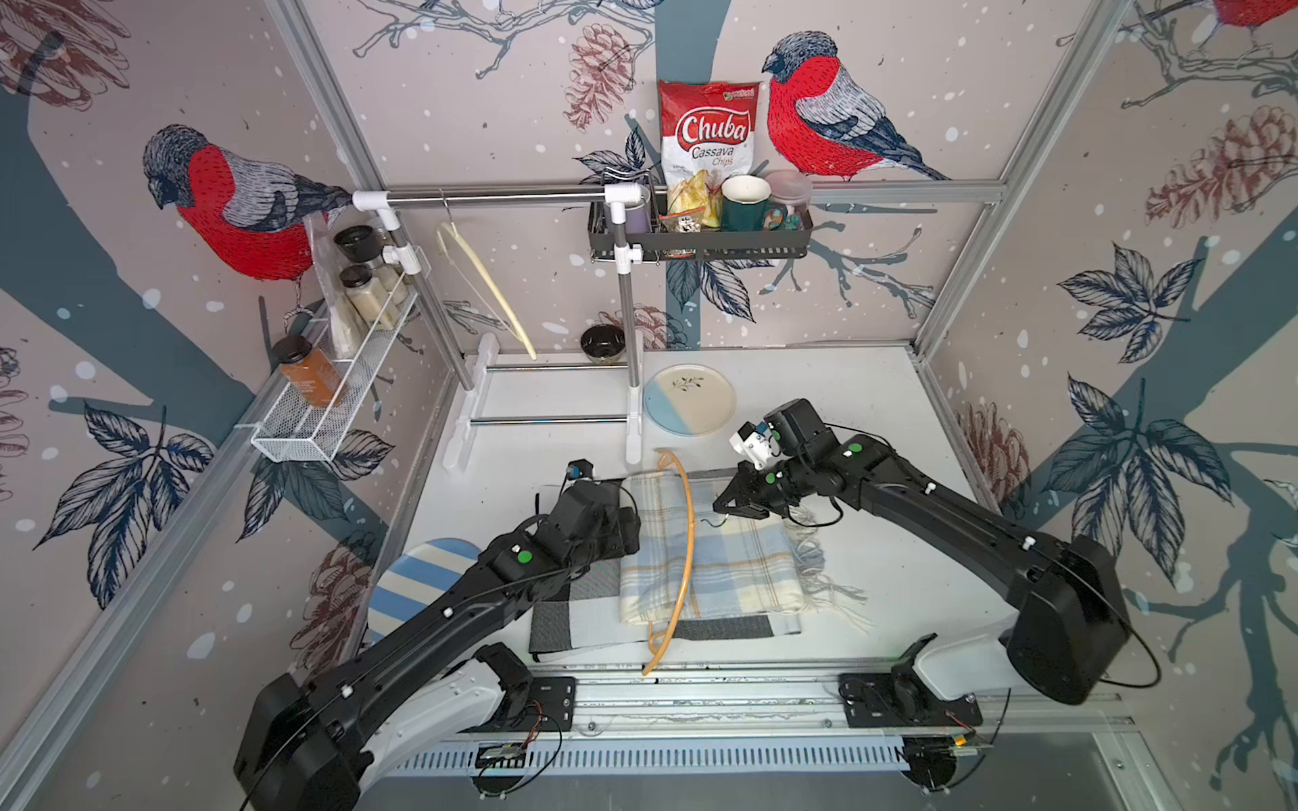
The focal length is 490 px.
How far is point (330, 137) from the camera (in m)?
0.842
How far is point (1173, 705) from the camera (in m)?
0.674
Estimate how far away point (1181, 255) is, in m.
0.639
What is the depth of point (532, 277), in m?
1.132
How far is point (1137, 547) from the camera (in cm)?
71.6
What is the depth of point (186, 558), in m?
0.542
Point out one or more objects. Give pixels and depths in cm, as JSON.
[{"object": "red Chuba chips bag", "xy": [708, 130], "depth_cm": 79.8}, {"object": "small snack packet", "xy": [682, 221], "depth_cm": 85.9}, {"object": "dark green mug", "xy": [748, 202], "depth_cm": 81.3}, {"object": "pink lidded jar", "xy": [791, 189], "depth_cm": 85.8}, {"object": "clear plastic bag", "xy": [349, 339], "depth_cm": 72.4}, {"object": "purple cup", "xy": [639, 218], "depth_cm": 83.3}]
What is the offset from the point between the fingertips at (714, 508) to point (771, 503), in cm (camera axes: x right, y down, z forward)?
7.2, -2.7, -8.0
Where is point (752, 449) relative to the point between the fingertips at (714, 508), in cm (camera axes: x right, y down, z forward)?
5.8, -9.5, -0.9
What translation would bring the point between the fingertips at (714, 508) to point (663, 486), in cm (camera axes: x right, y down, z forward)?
-8.1, -0.5, 14.9
